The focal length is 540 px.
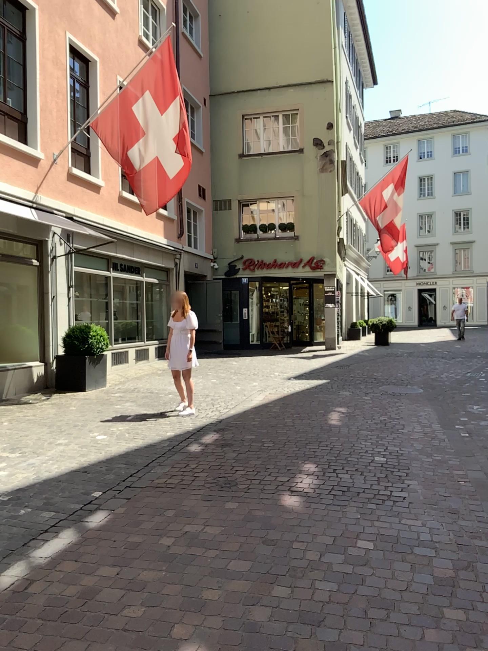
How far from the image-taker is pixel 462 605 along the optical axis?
2557 mm

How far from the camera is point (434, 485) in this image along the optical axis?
4207 millimetres

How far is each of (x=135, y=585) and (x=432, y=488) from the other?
243cm

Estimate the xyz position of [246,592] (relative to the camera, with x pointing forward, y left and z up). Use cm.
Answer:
(266, -1, -131)

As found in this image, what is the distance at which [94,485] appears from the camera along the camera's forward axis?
4406 millimetres

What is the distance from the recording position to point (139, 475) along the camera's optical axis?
4625mm

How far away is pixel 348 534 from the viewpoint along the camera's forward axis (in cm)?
332

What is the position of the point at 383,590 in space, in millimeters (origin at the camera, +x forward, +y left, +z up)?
(2680, -683, -1310)

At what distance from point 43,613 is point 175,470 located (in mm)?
2196

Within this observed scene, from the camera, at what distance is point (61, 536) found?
340 centimetres

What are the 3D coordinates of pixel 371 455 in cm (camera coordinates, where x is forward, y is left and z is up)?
(491, -114, -118)

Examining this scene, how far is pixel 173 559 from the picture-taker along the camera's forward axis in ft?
9.94

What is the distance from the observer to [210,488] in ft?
13.7

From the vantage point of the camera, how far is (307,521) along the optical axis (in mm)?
3510
